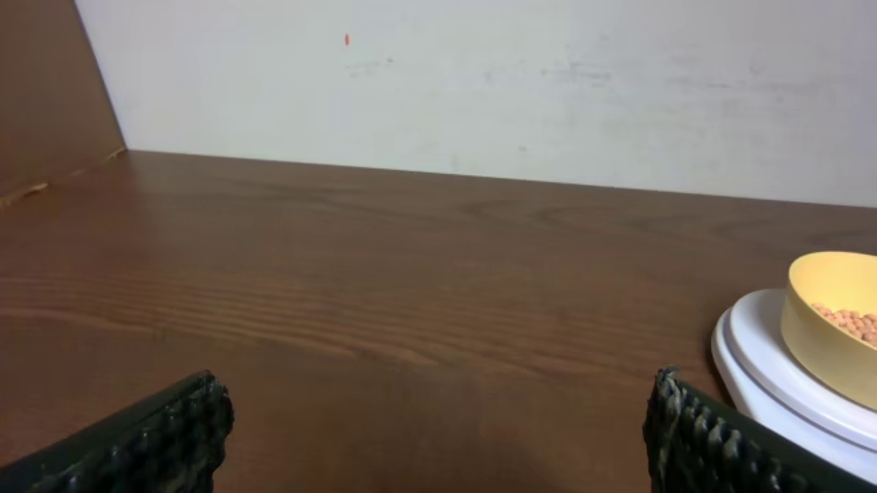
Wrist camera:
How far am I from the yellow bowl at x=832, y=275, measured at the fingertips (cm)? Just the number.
35.7

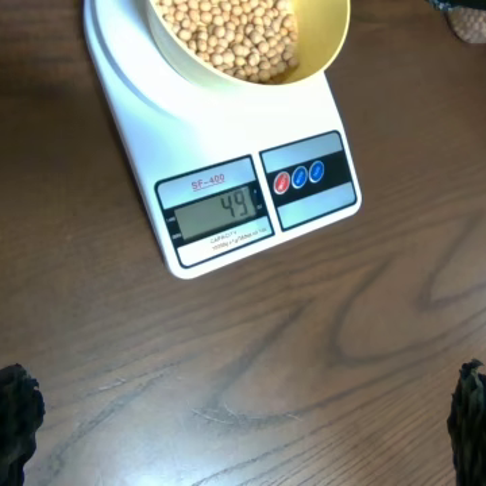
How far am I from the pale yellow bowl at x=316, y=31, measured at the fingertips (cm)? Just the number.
23.9

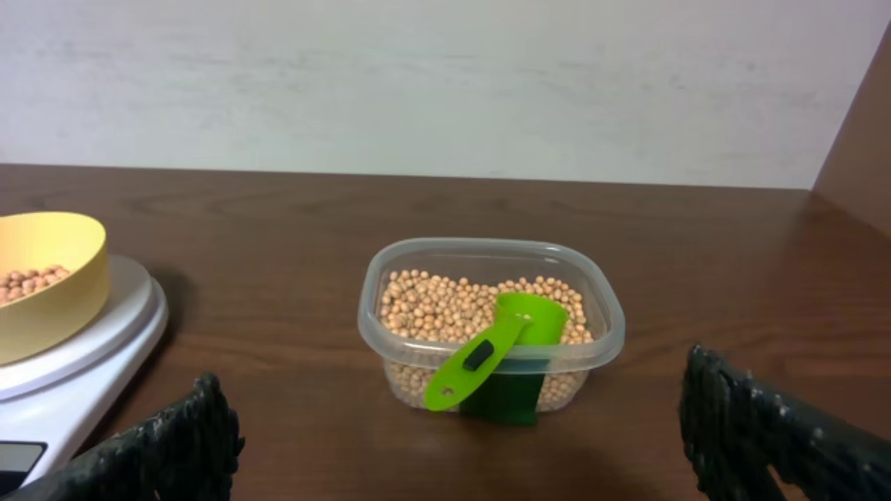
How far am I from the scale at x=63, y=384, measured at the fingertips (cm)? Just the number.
29.1

